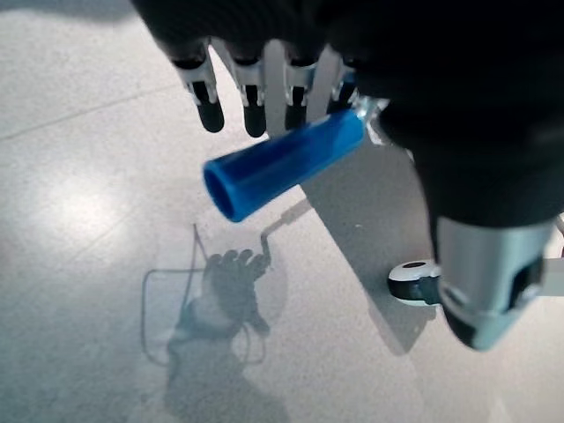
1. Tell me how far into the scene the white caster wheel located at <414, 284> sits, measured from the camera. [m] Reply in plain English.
0.466 metres, roughly.
